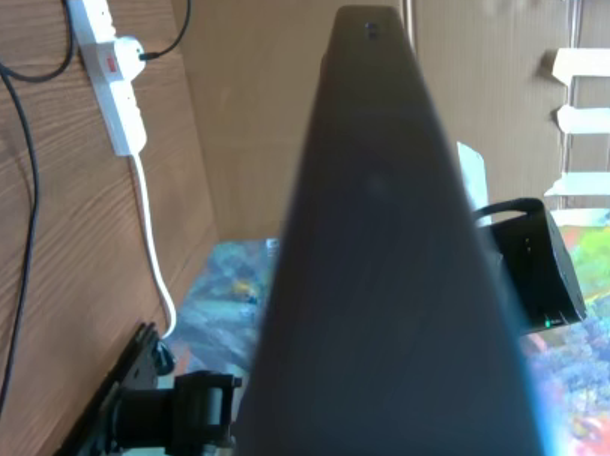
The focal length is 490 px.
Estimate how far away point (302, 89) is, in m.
0.954
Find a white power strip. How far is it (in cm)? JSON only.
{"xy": [108, 51], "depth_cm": 57.7}
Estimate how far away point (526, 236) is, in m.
0.232
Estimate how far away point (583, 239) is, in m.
1.054
